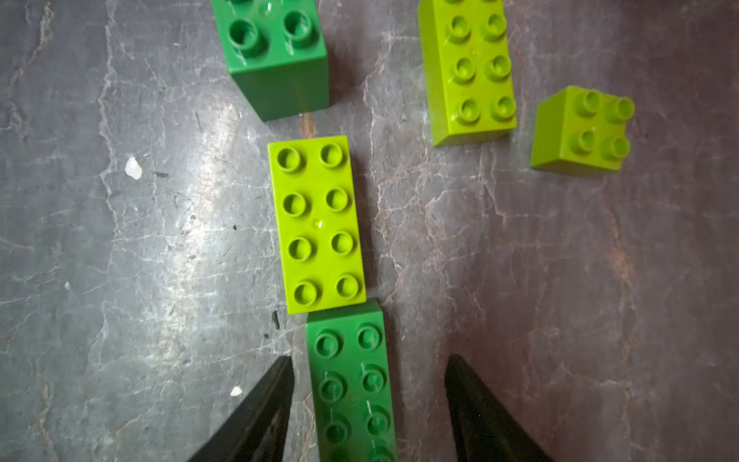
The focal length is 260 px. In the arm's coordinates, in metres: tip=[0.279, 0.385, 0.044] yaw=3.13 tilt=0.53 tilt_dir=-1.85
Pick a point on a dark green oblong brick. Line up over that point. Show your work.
Dark green oblong brick: pixel (352, 384)
Going straight down, the gripper lands at: (363, 359)
Error right in the image ≈ -0.004 m
Error up in the image ≈ -0.010 m
Image right, in the arm's axes = (cos(yaw), sin(yaw)) = (cos(3.13), sin(3.13)) = (-1.000, 0.012)
Image up, in the arm's axes = (-sin(yaw), cos(yaw)) = (-0.012, -1.000)
Move = error right · image right + error up · image up = -0.004 · (-1.000, 0.012) + (-0.010) · (-0.012, -1.000) = (0.004, 0.010) m
Target = tip + move = (0.279, 0.385) + (0.004, 0.010) = (0.283, 0.395) m
Length of the move = √(0.004² + 0.010²) = 0.011 m
Lined up before moving (within 0.02 m)? 0.011 < 0.02, so yes
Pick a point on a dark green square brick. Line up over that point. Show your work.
Dark green square brick: pixel (275, 47)
Going straight down, the gripper lands at: (363, 359)
Error right in the image ≈ -0.033 m
Error up in the image ≈ 0.103 m
Image right, in the arm's axes = (cos(yaw), sin(yaw)) = (cos(3.13), sin(3.13)) = (-1.000, 0.012)
Image up, in the arm's axes = (-sin(yaw), cos(yaw)) = (-0.012, -1.000)
Move = error right · image right + error up · image up = -0.033 · (-1.000, 0.012) + 0.103 · (-0.012, -1.000) = (0.032, -0.103) m
Target = tip + move = (0.279, 0.385) + (0.032, -0.103) = (0.311, 0.282) m
Length of the move = √(0.032² + (-0.103)²) = 0.108 m
Lined up before moving (within 0.02 m)? 0.108 ≥ 0.02, so no
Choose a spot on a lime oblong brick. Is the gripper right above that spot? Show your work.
Lime oblong brick: pixel (318, 223)
Going straight down, the gripper lands at: (363, 359)
Error right in the image ≈ -0.019 m
Error up in the image ≈ 0.052 m
Image right, in the arm's axes = (cos(yaw), sin(yaw)) = (cos(3.13), sin(3.13)) = (-1.000, 0.012)
Image up, in the arm's axes = (-sin(yaw), cos(yaw)) = (-0.012, -1.000)
Move = error right · image right + error up · image up = -0.019 · (-1.000, 0.012) + 0.052 · (-0.012, -1.000) = (0.018, -0.052) m
Target = tip + move = (0.279, 0.385) + (0.018, -0.052) = (0.297, 0.333) m
Length of the move = √(0.018² + (-0.052)²) = 0.055 m
Lined up (within 0.02 m)? 0.055 ≥ 0.02, so no
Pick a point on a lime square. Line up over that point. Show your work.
Lime square: pixel (584, 131)
Going straight down, the gripper lands at: (363, 359)
Error right in the image ≈ 0.094 m
Error up in the image ≈ 0.090 m
Image right, in the arm's axes = (cos(yaw), sin(yaw)) = (cos(3.13), sin(3.13)) = (-1.000, 0.012)
Image up, in the arm's axes = (-sin(yaw), cos(yaw)) = (-0.012, -1.000)
Move = error right · image right + error up · image up = 0.094 · (-1.000, 0.012) + 0.090 · (-0.012, -1.000) = (-0.095, -0.089) m
Target = tip + move = (0.279, 0.385) + (-0.095, -0.089) = (0.184, 0.296) m
Length of the move = √((-0.095)² + (-0.089)²) = 0.130 m
Lined up before moving (within 0.02 m)? 0.130 ≥ 0.02, so no
